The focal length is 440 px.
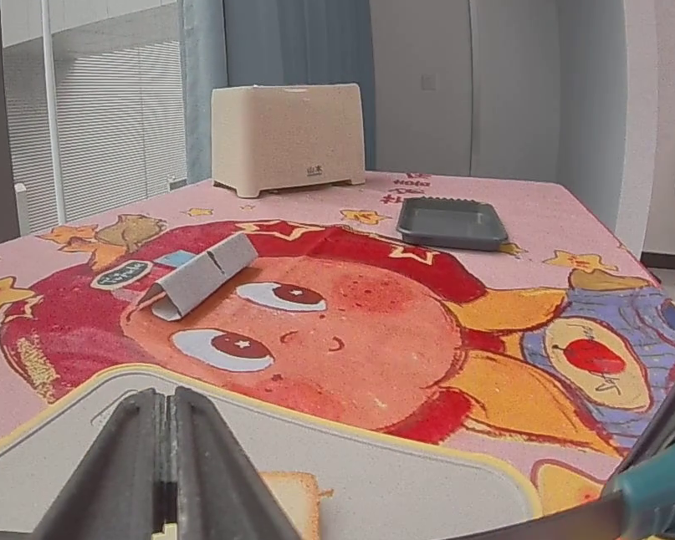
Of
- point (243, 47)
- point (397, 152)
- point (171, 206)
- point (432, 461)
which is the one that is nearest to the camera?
point (432, 461)

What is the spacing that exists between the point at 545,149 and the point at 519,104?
11.35 inches

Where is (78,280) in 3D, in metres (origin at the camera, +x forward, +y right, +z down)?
(0.305, -0.201, 0.015)

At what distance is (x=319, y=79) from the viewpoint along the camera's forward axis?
1.741 m

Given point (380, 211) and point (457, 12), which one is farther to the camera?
point (457, 12)

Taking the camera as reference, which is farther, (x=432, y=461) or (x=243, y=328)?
(x=243, y=328)

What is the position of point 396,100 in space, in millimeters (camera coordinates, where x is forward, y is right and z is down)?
(2646, 401, -1003)

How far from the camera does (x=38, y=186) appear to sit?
0.788 m

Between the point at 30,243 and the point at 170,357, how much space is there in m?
0.265

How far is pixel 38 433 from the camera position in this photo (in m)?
0.152

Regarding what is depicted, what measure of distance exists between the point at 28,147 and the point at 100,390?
82.8cm

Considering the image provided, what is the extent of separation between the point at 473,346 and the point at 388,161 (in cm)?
263.5

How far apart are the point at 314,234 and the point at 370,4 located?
2.548m

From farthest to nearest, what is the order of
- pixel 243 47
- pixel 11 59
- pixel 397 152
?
pixel 397 152 > pixel 243 47 > pixel 11 59

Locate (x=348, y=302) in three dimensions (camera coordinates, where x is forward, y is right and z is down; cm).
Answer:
(32.1, 0.8, 2.3)

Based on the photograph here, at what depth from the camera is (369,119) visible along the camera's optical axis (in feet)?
8.330

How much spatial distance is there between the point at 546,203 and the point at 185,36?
2.936ft

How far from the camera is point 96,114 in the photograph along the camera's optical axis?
91.7 cm

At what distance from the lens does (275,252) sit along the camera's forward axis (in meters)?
0.406

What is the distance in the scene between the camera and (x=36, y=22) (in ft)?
2.206

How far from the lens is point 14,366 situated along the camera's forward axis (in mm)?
191

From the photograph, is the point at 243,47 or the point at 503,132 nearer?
the point at 243,47

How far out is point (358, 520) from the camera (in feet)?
0.493
